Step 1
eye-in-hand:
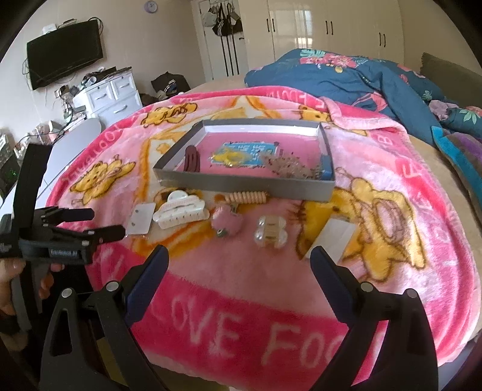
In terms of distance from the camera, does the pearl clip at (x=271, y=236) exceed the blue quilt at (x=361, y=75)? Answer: no
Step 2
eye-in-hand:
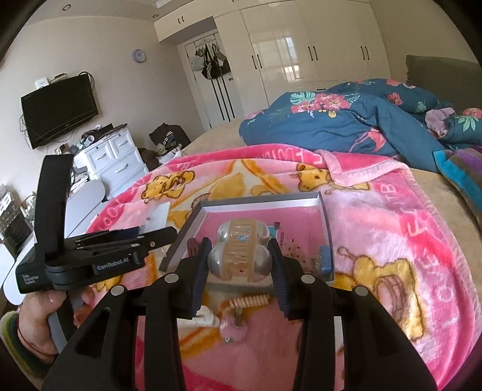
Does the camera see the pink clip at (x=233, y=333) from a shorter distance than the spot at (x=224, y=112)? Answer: yes
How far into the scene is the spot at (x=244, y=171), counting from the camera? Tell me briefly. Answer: About 0.625 meters.
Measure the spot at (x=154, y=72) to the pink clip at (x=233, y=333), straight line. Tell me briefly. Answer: Close to 3.033 meters.
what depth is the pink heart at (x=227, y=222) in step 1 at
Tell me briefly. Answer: Close to 0.218 meters.
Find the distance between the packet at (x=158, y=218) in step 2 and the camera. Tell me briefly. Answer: Approximately 0.210 meters.
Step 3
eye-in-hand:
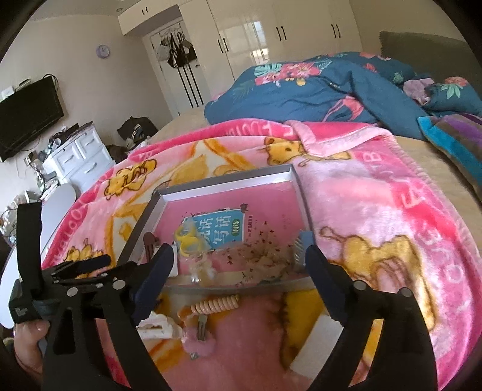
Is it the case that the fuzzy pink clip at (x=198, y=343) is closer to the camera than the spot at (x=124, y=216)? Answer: yes
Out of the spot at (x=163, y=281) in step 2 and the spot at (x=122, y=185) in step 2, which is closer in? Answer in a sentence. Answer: The spot at (x=163, y=281) in step 2 is closer to the camera.
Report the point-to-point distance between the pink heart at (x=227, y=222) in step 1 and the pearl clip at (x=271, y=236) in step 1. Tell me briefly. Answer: Roughly 0.055 meters.
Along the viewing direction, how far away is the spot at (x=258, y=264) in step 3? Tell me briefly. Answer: Depth: 0.196 meters.
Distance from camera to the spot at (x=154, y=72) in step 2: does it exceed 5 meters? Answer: no
